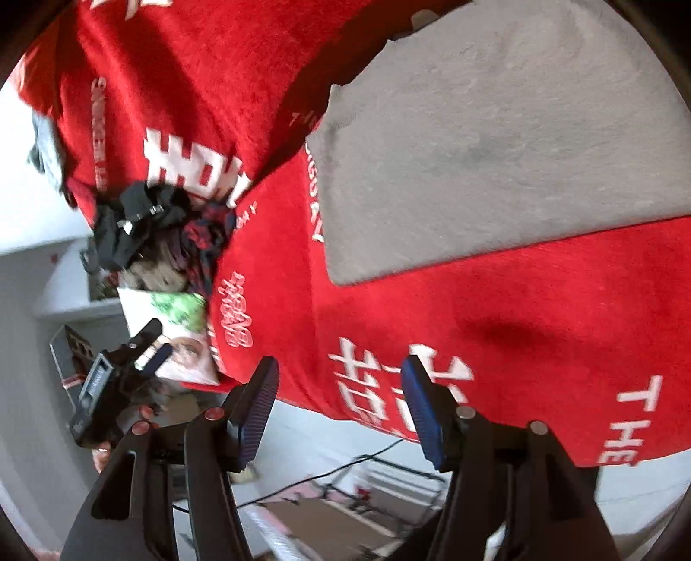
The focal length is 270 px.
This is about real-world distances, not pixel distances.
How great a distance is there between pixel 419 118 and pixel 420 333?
0.692ft

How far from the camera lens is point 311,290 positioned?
419 mm

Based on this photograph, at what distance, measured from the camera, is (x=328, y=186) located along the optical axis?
31.6 centimetres

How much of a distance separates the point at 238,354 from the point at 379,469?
88.7 cm

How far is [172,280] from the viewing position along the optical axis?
738 millimetres

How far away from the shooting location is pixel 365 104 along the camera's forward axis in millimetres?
275

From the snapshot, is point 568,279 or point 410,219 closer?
point 568,279

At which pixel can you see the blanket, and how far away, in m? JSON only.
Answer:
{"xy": [497, 324], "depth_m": 0.185}

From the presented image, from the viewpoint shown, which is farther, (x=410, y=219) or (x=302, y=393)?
(x=302, y=393)

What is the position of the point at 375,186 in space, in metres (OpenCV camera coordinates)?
(0.036, -0.109, 0.260)

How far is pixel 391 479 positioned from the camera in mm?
985

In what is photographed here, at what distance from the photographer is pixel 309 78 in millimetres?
280

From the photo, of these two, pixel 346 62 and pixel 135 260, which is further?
pixel 135 260

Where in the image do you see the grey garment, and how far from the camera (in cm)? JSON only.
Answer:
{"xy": [497, 143], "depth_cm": 15.8}

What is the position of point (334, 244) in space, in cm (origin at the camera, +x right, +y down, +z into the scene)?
(-0.7, -5.4, 30.6)

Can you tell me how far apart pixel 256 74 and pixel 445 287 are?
35.6 cm

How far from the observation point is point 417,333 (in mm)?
249

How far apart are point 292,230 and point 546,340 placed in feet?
1.36

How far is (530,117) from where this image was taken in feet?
0.42
